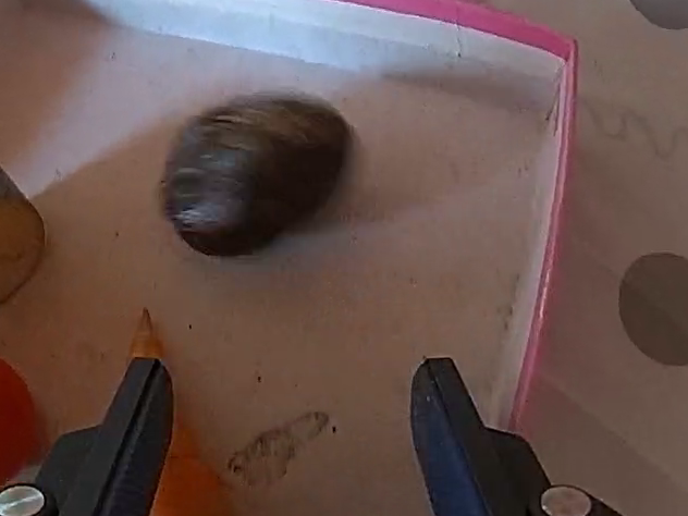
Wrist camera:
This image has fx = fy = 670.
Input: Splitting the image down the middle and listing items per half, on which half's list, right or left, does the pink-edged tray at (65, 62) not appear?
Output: right
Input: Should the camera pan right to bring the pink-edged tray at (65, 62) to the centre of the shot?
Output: no
